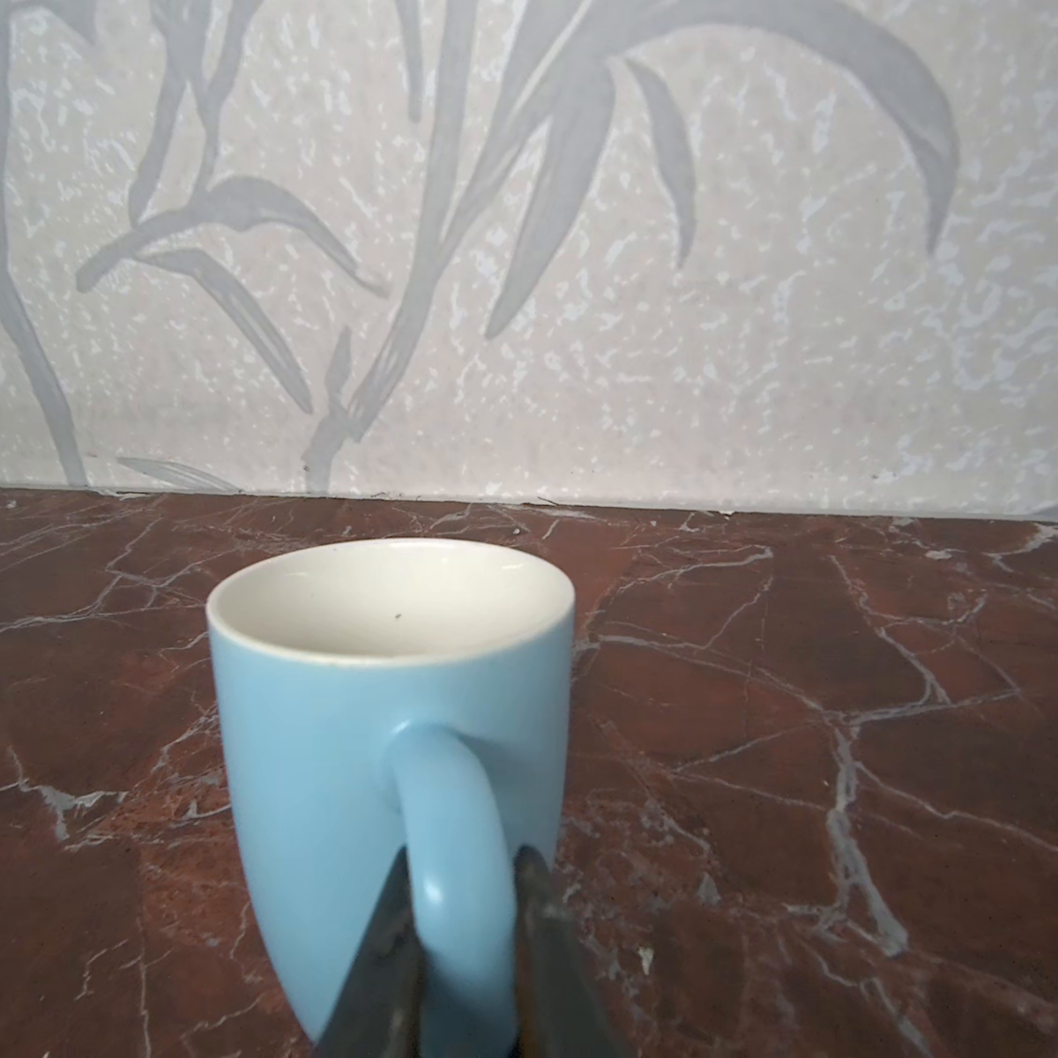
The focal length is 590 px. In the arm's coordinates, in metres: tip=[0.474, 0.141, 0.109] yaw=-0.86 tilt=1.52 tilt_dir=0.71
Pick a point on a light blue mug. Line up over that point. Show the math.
Light blue mug: pixel (343, 692)
Going straight down, the gripper lands at: (465, 872)
Error right in the image ≈ -0.021 m
Error up in the image ≈ 0.019 m
Image right, in the arm's axes = (cos(yaw), sin(yaw)) = (cos(-0.86), sin(-0.86)) = (0.652, -0.758)
Image up, in the arm's axes = (-sin(yaw), cos(yaw)) = (0.758, 0.652)
Move = error right × image right + error up × image up = -0.021 × (0.652, -0.758) + 0.019 × (0.758, 0.652) = (0.001, 0.028) m
New position = tip + move = (0.474, 0.141) + (0.001, 0.028) = (0.475, 0.169) m
Distance to move = √(0.001² + 0.028²) = 0.028 m
Already lined up (within 0.02 m)? 0.028 ≥ 0.02, so no
